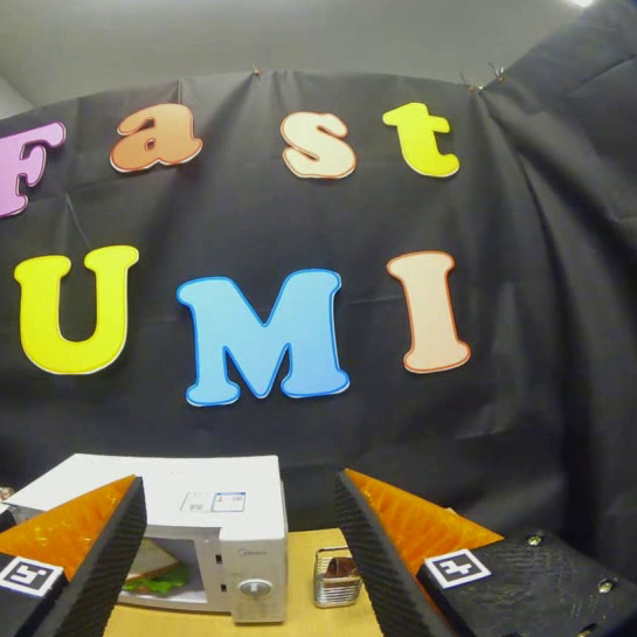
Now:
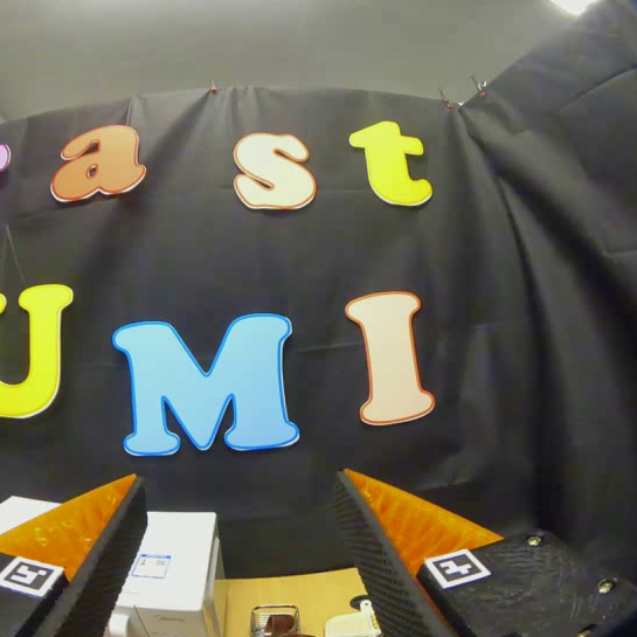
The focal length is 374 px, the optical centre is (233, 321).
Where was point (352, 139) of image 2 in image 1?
[385, 118]
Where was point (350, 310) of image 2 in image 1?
[391, 267]
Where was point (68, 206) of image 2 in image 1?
[128, 176]
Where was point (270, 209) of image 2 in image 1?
[316, 178]
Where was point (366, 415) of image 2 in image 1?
[409, 364]
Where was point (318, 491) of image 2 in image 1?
[365, 440]
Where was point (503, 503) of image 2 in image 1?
[536, 453]
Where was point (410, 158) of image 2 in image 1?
[438, 135]
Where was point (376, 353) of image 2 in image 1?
[417, 307]
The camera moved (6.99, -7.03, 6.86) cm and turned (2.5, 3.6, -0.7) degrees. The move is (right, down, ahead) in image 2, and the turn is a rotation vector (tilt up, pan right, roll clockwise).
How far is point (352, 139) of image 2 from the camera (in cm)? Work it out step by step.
In image 1: (385, 118)
Lens distortion: too large to triangulate
Estimated depth: about 80.2 cm
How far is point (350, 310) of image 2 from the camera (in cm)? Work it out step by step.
In image 1: (391, 267)
Lens distortion: too large to triangulate
Estimated depth: about 72.6 cm
